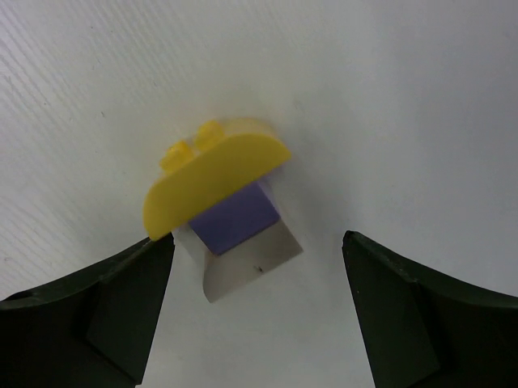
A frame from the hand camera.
Say how far the tool tip is from the purple lego. Answer in a sentence.

The purple lego is 0.028 m away.

